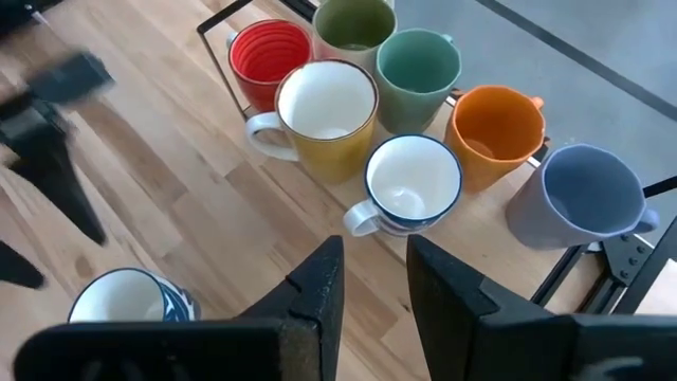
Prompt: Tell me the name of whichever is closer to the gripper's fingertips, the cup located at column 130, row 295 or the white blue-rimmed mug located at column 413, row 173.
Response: The white blue-rimmed mug

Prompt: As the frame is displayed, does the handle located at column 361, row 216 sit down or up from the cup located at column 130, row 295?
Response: Up

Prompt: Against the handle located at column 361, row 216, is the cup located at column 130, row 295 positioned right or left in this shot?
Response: Left

